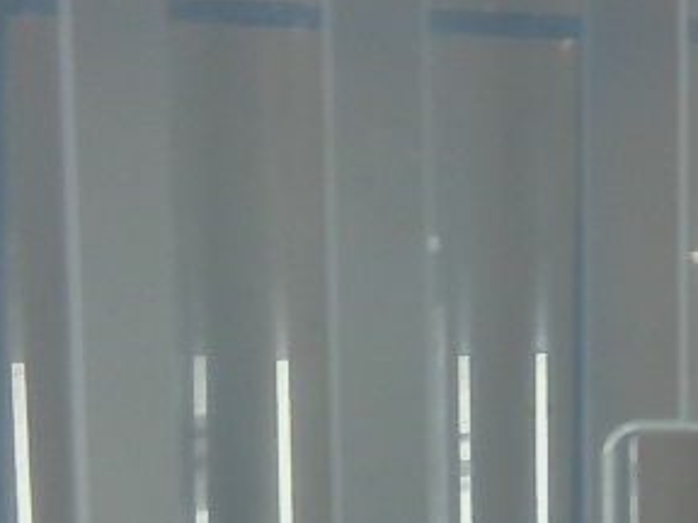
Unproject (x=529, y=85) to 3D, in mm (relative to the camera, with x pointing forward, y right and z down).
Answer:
(453, 73, -71)

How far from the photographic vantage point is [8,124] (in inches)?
18.28

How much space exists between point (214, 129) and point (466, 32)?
0.354 feet

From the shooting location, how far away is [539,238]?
0.45 m

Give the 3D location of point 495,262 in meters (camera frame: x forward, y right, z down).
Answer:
(0.455, 0.060, 0.000)

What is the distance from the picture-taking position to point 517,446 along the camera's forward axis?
17.95 inches

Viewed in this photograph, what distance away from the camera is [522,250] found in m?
0.46

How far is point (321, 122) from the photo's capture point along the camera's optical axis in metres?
0.46

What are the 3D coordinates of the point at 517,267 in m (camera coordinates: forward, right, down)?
(0.455, 0.068, 0.002)

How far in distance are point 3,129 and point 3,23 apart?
42 millimetres

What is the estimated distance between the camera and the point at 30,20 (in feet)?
1.52

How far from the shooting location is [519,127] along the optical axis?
0.45 m

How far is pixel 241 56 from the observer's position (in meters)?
0.46

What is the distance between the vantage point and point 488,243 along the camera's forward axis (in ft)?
1.49
